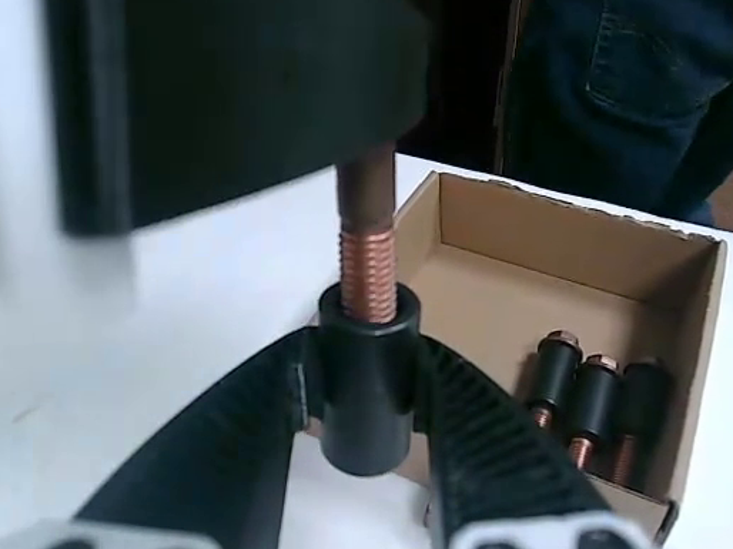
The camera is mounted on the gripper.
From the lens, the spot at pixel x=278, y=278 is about 15.3 in away.
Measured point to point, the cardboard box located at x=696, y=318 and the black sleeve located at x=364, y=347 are 9.3 in apart.
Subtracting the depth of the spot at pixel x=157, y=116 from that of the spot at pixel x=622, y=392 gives 9.5 in.
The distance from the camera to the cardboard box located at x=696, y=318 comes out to 11.8 in.
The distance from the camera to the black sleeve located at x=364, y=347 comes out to 4.8 in.
